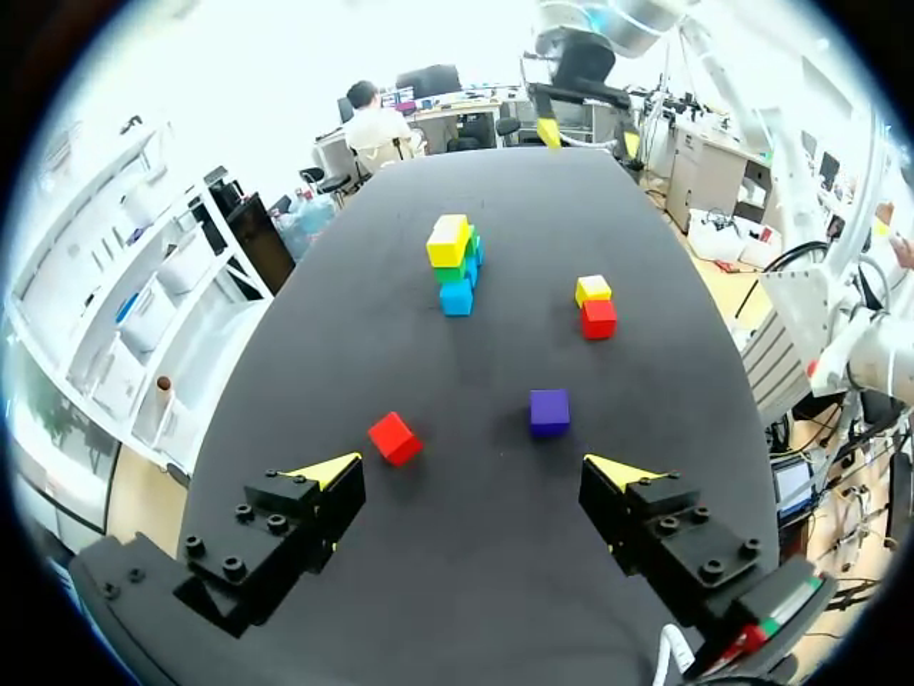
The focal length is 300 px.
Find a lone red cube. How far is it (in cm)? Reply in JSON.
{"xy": [396, 436], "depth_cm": 23.6}
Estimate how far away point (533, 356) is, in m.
0.300
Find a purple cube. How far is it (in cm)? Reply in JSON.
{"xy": [550, 412], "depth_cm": 23.1}
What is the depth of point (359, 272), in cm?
43.4
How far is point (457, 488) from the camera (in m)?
0.231
